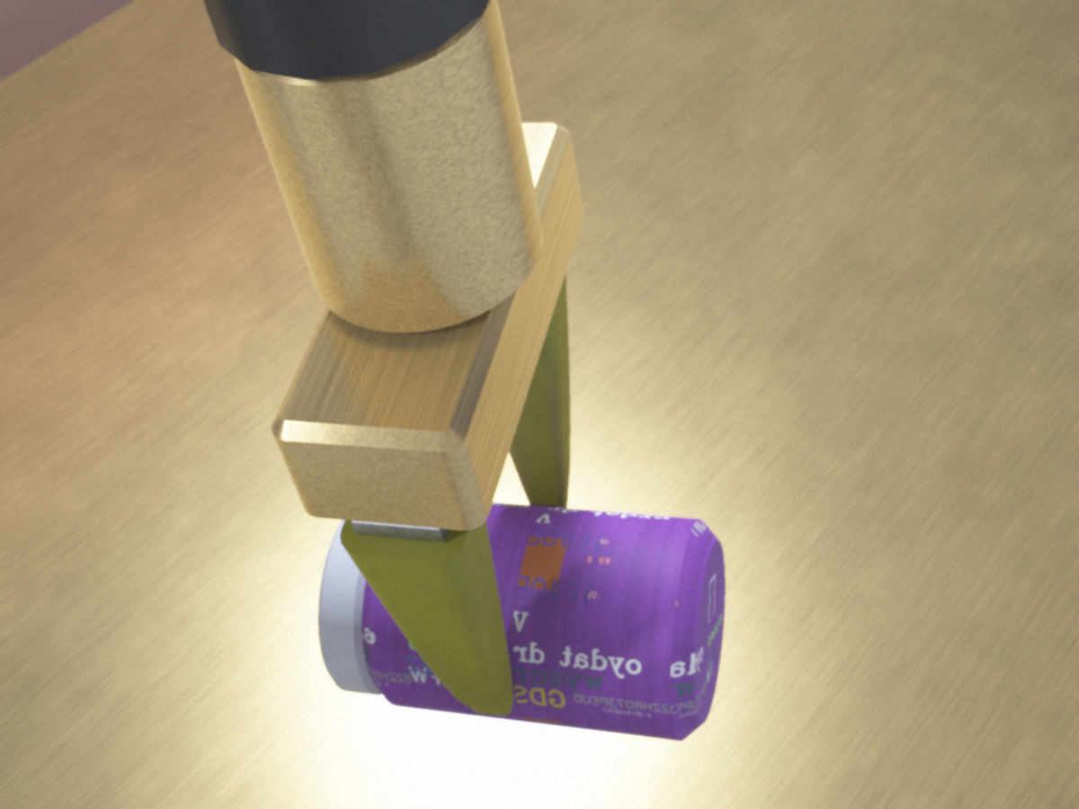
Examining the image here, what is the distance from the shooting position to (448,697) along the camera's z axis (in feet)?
1.539

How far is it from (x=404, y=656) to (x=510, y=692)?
37 millimetres

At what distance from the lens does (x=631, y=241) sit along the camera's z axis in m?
0.799

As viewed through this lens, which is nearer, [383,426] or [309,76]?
[309,76]

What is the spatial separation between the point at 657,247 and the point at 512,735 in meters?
0.294

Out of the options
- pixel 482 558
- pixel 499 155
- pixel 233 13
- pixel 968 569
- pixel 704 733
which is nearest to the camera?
pixel 233 13

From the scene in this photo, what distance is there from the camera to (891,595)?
0.656 m

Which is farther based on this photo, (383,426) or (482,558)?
(482,558)

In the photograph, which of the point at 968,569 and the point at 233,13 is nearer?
the point at 233,13

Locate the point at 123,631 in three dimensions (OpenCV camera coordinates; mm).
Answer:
(-177, 97, 644)

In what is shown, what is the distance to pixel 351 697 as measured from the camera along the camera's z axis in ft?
2.046

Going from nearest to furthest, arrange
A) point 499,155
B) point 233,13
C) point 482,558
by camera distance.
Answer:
point 233,13 → point 499,155 → point 482,558

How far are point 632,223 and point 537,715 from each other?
39.6 cm

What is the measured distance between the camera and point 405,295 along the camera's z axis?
1.141 feet

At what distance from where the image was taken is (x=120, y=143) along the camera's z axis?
85.0 cm

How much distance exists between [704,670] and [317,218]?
20.2 cm

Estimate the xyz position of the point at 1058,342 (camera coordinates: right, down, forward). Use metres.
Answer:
(0.259, -0.031, 0.753)

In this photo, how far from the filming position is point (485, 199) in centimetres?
33.9

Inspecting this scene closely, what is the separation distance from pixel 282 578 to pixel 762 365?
255mm

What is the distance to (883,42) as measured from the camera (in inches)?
35.86

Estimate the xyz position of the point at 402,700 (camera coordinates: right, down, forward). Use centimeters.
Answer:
(-4.3, 9.4, 47.8)

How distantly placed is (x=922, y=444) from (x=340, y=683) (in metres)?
0.340

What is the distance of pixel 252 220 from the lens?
0.809 m
